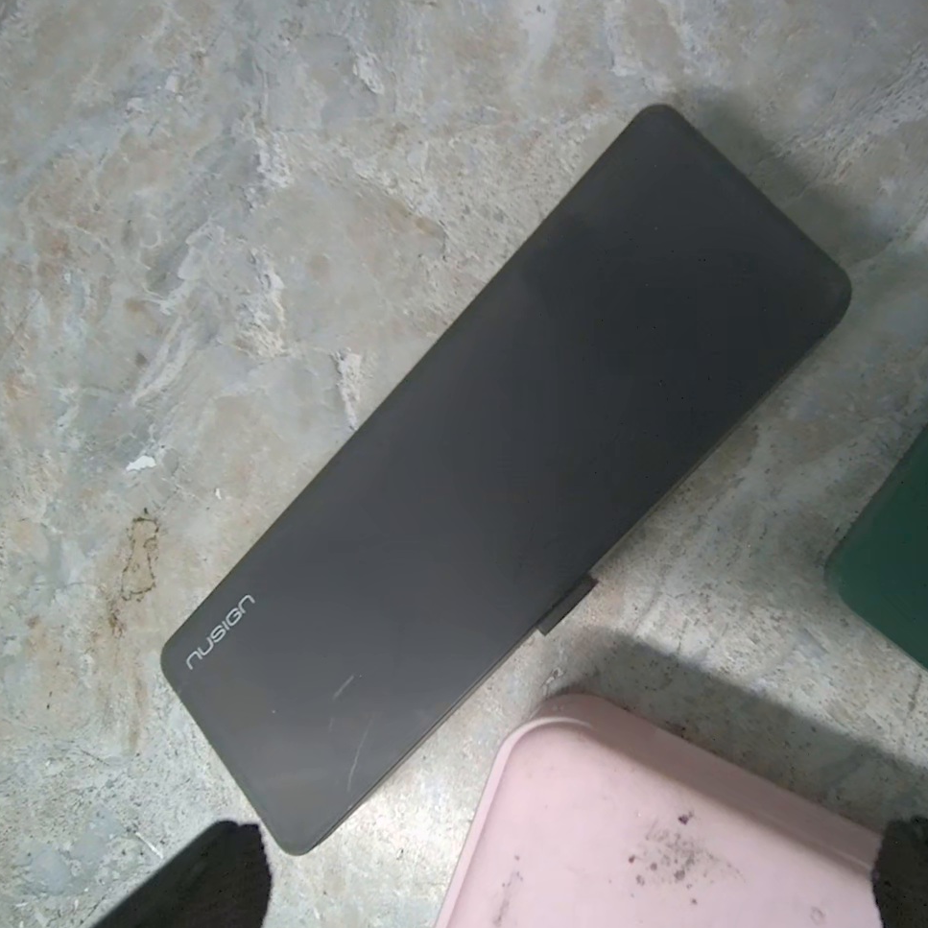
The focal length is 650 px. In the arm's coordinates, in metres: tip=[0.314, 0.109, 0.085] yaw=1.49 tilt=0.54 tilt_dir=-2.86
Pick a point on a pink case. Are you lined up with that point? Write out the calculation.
Pink case: at (670, 917)
Going straight down, the gripper lands at: (606, 726)
Gap right in the image ≈ 0.015 m
Gap up in the image ≈ -0.037 m
Image right, in the arm's axes = (cos(yaw), sin(yaw)) = (cos(1.49), sin(1.49)) = (0.081, 0.997)
Image up, in the arm's axes = (-sin(yaw), cos(yaw)) = (-0.997, 0.081)
Move = gap right × image right + gap up × image up = 0.015 × (0.081, 0.997) + (-0.037) × (-0.997, 0.081) = (0.038, 0.012) m
Target = tip + move = (0.314, 0.109) + (0.038, 0.012) = (0.352, 0.121) m
Distance to move = √(0.038² + 0.012²) = 0.040 m
Lined up (within 0.02 m)? 0.040 ≥ 0.02, so no
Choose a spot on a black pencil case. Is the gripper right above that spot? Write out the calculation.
Black pencil case: at (511, 477)
Going straight down, the gripper lands at: (606, 726)
Gap right in the image ≈ -0.025 m
Gap up in the image ≈ 0.056 m
Image right, in the arm's axes = (cos(yaw), sin(yaw)) = (cos(1.49), sin(1.49)) = (0.081, 0.997)
Image up, in the arm's axes = (-sin(yaw), cos(yaw)) = (-0.997, 0.081)
Move = gap right × image right + gap up × image up = -0.025 × (0.081, 0.997) + 0.056 × (-0.997, 0.081) = (-0.058, -0.020) m
Target = tip + move = (0.314, 0.109) + (-0.058, -0.020) = (0.256, 0.089) m
Distance to move = √((-0.058)² + (-0.020)²) = 0.061 m
Lined up (within 0.02 m)? 0.061 ≥ 0.02, so no
